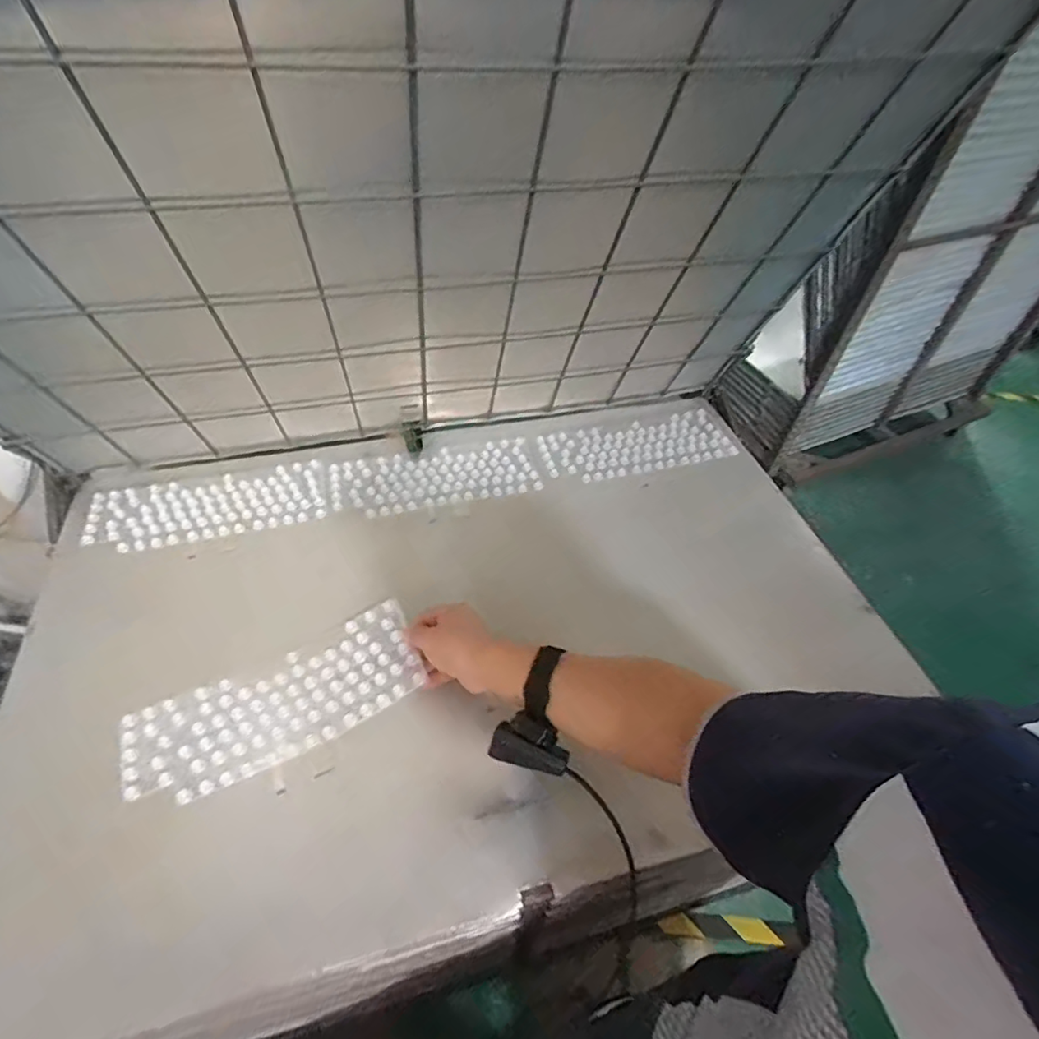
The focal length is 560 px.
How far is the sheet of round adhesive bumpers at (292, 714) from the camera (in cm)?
57.5
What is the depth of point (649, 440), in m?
0.893
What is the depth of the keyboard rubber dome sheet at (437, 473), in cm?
83.6
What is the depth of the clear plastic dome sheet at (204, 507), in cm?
77.6
